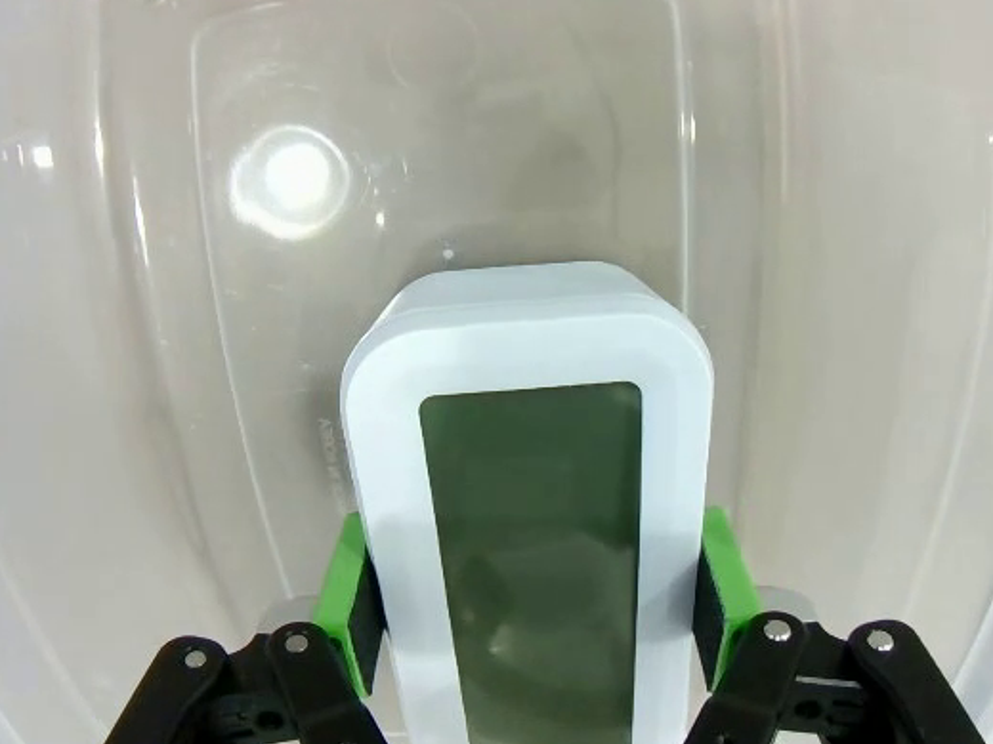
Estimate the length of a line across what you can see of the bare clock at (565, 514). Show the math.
Physical size ≈ 6.0 cm
Edges: (362, 516), (700, 513)
Size in the image = √((700 − 362)² + (516 − 513)²) = 338 px
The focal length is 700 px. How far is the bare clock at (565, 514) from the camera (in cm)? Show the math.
Depth = focal length × physical size ÷ size in the image = 700 × 6.0 ÷ 338 = 12.4 cm
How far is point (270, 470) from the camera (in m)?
0.18
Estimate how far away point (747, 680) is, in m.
0.09
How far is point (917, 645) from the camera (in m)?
0.09
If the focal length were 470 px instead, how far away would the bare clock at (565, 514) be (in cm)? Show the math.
Depth = focal length × physical size ÷ size in the image = 470 × 6.0 ÷ 338 = 8.3 cm
